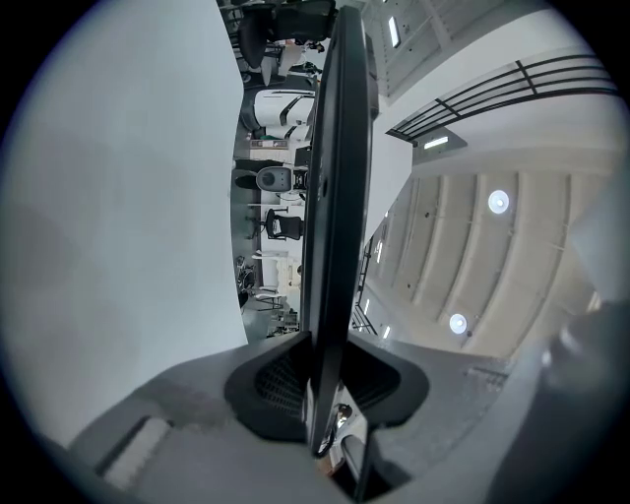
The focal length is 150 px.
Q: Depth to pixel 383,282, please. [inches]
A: 301.6
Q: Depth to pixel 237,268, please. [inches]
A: 81.4
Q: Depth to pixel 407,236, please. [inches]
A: 240.8
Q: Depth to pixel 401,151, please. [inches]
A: 112.1
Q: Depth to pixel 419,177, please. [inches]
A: 198.1
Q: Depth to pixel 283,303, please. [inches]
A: 133.4
